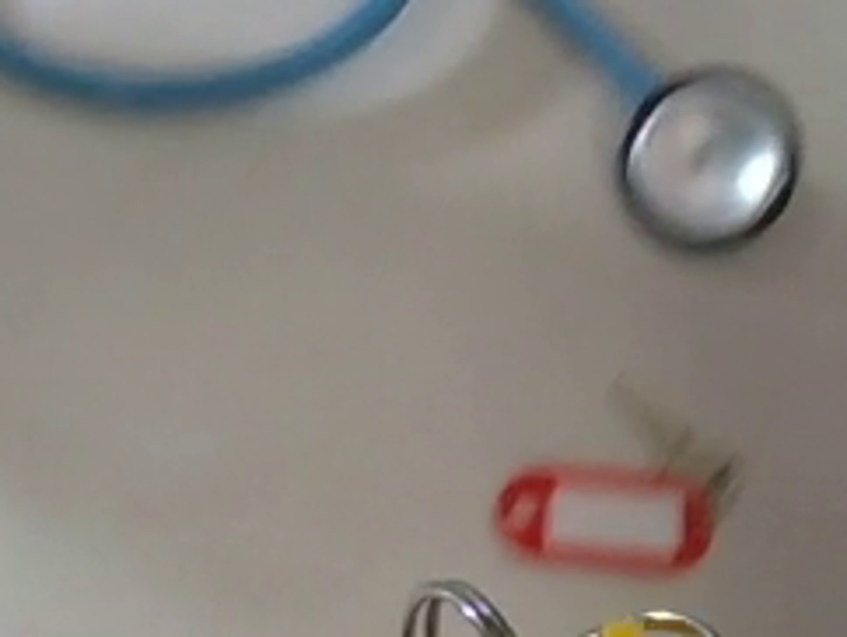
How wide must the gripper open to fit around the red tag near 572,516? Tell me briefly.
roughly 24 mm
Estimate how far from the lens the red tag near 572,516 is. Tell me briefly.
I'd estimate 307 mm.
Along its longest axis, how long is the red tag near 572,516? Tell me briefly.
It comes to about 49 mm.
